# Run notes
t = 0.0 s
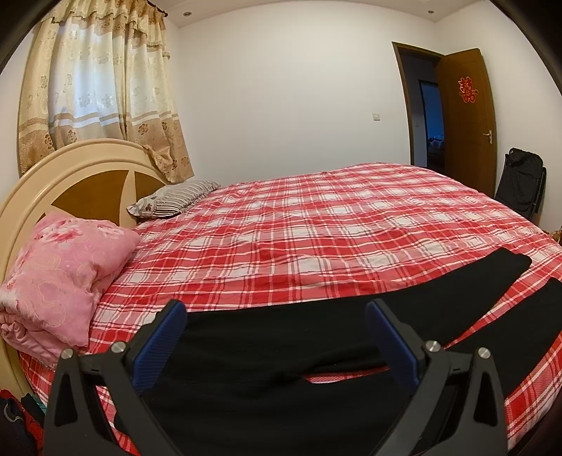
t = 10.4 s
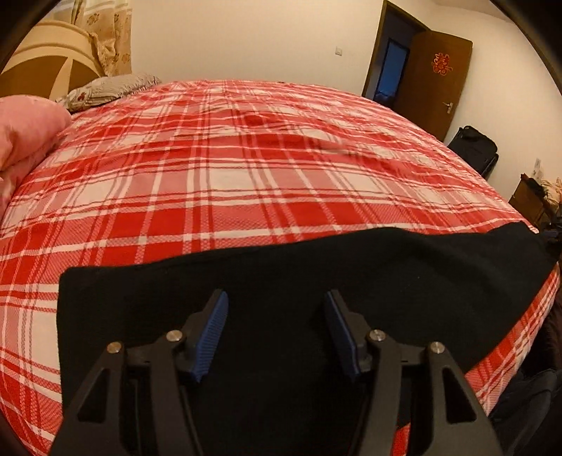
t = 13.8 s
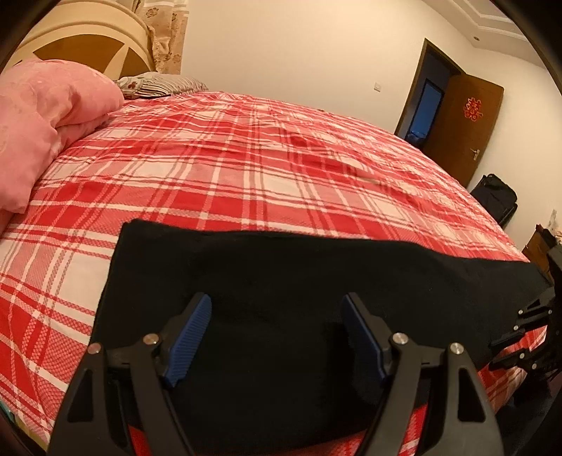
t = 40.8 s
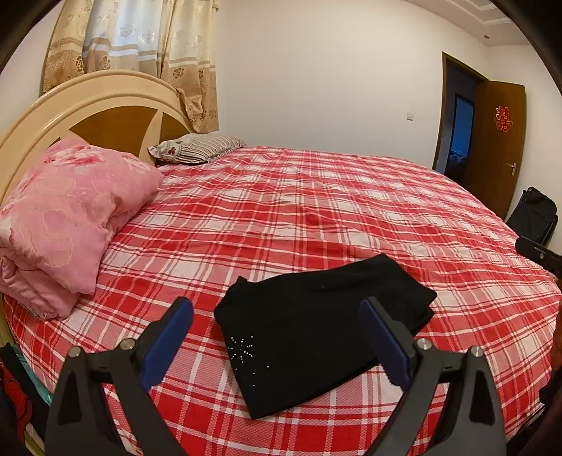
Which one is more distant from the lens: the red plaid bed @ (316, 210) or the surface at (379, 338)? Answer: The red plaid bed @ (316, 210).
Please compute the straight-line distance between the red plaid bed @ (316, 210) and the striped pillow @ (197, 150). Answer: 0.764 m.
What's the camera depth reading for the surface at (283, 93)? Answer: 1.797 m.
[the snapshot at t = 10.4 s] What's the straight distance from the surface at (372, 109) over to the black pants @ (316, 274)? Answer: 1.122 m.
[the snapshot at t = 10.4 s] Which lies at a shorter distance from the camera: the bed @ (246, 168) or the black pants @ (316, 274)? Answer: The black pants.
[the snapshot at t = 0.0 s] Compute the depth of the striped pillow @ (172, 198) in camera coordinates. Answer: 1.098 m.
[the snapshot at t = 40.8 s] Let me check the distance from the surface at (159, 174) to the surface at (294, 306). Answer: 0.621 m.
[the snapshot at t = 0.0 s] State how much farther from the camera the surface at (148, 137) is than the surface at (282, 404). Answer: 1.033 m.
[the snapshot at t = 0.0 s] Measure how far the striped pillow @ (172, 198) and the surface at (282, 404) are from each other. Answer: 1.152 m.
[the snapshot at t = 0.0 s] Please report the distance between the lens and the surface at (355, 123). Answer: 1.991 m.
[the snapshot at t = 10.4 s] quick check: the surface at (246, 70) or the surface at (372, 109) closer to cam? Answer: The surface at (372, 109).
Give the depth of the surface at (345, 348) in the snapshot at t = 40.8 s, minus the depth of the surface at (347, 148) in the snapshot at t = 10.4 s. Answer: -0.095 m.
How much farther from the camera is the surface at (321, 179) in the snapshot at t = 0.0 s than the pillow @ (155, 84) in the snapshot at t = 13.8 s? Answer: 0.589 m.
